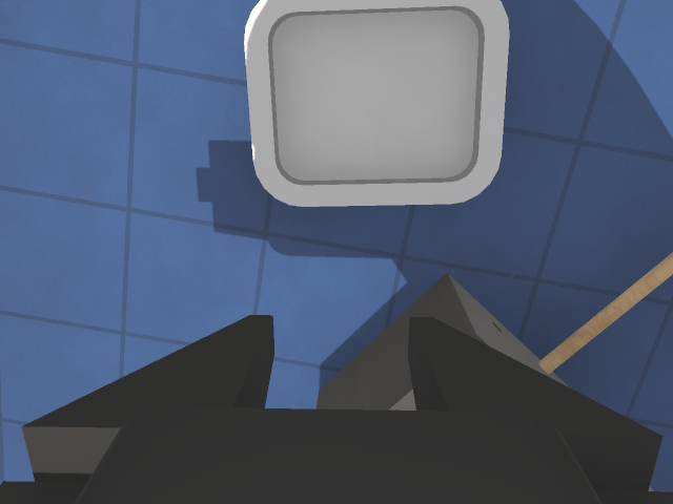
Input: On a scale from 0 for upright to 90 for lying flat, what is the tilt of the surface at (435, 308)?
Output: 0°
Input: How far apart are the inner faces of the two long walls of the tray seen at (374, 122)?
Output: 5 centimeters
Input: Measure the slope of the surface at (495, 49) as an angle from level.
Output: 0°
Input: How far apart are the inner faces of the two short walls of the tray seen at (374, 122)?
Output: 6 centimeters
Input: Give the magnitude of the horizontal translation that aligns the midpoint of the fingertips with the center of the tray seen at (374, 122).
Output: 6 centimeters
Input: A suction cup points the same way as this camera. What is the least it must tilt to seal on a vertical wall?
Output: 72°
